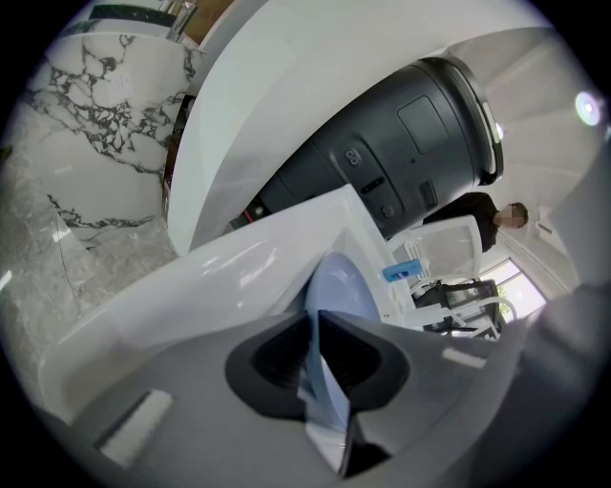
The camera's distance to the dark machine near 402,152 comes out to 35cm.
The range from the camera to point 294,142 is 36cm.
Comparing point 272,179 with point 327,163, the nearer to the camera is point 327,163.
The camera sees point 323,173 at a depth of 46cm.
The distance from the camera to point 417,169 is 37cm.
